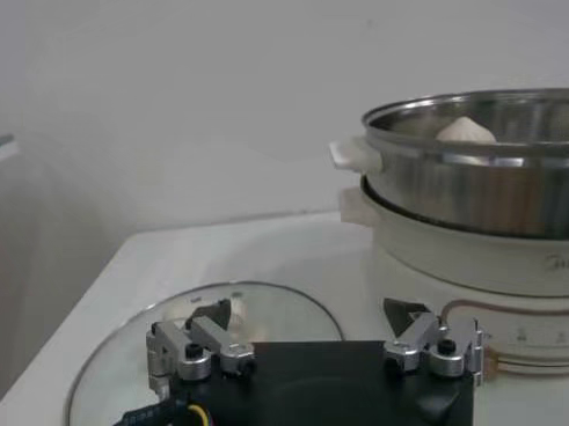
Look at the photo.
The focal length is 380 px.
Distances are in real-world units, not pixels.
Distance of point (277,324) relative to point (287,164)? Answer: ~34.5cm
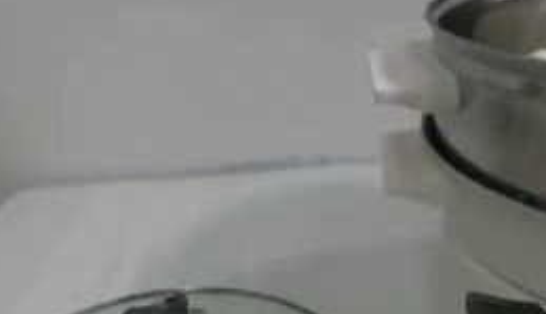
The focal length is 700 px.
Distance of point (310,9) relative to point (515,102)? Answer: ~39.4cm
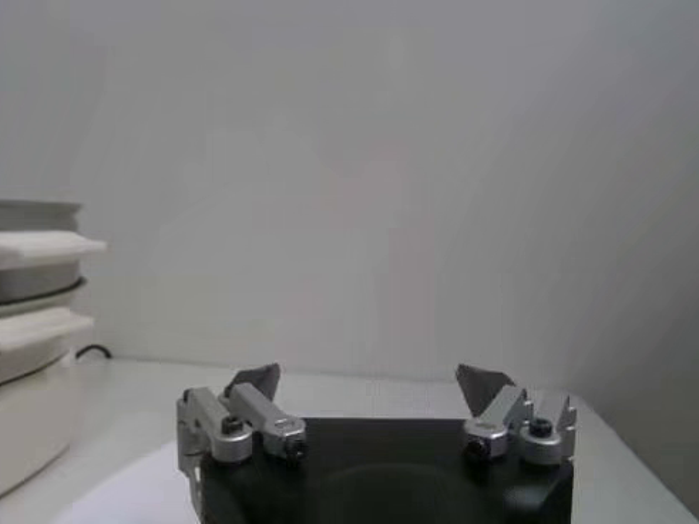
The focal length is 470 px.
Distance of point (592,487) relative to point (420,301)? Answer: ~29.7cm
